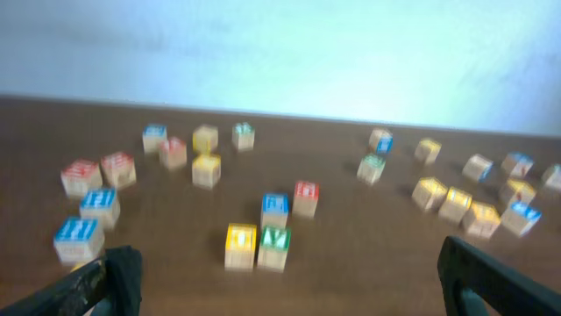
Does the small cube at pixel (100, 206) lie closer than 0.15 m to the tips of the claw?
nope

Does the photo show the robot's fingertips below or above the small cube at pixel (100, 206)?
below

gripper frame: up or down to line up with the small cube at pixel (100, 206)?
down

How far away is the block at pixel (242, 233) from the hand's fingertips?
21.5 cm

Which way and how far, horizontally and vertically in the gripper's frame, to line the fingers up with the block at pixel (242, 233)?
left: 4.0 cm / down: 13.1 cm

